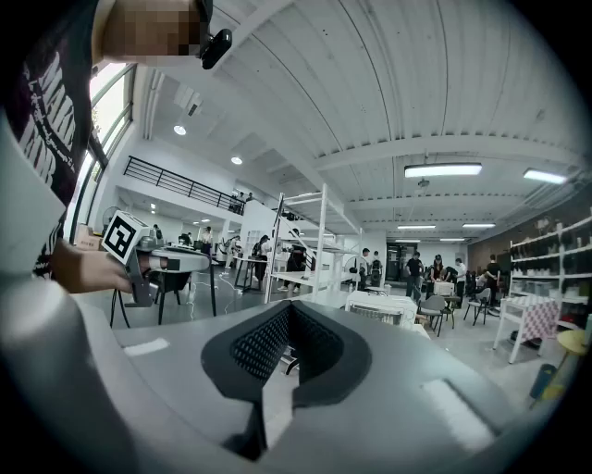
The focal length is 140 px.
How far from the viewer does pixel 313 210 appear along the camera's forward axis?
178.2cm

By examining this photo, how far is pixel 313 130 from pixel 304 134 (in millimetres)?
148

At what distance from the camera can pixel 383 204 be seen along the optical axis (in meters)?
3.267

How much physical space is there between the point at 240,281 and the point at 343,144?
12.562 feet

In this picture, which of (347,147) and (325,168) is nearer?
(347,147)

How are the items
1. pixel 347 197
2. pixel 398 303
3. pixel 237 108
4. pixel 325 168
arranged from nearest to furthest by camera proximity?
pixel 398 303, pixel 237 108, pixel 325 168, pixel 347 197

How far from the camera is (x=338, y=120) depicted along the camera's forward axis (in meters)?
1.427

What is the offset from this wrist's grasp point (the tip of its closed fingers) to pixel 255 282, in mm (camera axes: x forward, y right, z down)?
(3609, -1091, 1338)

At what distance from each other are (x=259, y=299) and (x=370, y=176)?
329.3 cm

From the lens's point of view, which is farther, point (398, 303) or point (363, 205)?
point (363, 205)

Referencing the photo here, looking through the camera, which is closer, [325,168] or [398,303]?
[398,303]

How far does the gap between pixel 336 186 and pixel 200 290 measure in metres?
3.593

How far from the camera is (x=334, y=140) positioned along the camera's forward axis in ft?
5.814

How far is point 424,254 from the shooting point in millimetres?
4044

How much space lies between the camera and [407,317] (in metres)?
0.585

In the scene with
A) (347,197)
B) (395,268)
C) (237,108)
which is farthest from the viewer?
(395,268)

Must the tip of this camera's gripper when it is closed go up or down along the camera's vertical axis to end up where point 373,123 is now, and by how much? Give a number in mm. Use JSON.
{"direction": "up", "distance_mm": 1413}

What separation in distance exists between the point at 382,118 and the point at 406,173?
84.3cm

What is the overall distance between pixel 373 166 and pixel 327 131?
107.9 centimetres

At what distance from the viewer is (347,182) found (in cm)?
284.4

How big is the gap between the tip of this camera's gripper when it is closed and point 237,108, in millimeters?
1883

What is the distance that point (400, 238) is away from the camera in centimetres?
464.0

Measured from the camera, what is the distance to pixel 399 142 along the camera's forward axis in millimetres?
1433

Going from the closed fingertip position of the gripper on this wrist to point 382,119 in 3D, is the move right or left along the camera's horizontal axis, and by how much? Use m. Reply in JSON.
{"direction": "right", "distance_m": 1.060}

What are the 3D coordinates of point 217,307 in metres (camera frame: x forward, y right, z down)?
(1.832, -1.179, 1.142)

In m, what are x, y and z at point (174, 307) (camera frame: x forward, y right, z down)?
(1.424, -1.653, 1.024)

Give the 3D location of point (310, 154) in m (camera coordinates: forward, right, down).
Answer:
(2.116, 0.253, -1.302)
